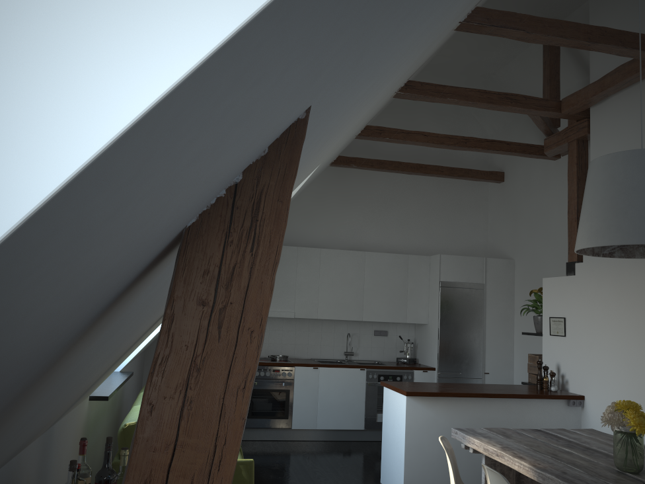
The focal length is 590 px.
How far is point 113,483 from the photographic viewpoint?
2090 millimetres

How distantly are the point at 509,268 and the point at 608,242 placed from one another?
16.0 ft

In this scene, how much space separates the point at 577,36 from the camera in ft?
13.3

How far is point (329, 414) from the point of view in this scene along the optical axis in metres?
7.08

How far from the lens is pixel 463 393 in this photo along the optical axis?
16.4 feet

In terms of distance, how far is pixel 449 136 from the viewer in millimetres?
6678

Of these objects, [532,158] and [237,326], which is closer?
[237,326]

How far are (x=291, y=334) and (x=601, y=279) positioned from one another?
4030 mm

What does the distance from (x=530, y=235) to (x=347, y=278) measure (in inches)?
94.1

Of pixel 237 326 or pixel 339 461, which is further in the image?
pixel 339 461

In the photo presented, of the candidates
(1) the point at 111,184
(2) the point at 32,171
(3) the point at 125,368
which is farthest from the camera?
(3) the point at 125,368

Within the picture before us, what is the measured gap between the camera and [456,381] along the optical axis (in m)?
7.43

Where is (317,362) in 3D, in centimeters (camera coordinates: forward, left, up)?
(732, 6, -151)

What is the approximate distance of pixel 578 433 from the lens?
13.6ft

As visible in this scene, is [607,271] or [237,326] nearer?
[237,326]

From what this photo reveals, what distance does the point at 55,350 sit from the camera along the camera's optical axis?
2.62ft

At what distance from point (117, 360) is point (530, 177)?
6.16 m

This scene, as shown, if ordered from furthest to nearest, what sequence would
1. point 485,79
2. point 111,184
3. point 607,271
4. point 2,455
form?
1. point 485,79
2. point 607,271
3. point 2,455
4. point 111,184

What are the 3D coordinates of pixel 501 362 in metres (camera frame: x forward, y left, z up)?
(7.61, -2.32, -1.57)

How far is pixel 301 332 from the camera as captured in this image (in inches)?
310

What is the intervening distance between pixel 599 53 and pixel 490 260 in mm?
3087

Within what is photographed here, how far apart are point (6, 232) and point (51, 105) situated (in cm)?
7

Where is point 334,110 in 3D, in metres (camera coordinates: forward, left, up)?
(1.36, -0.03, 0.31)
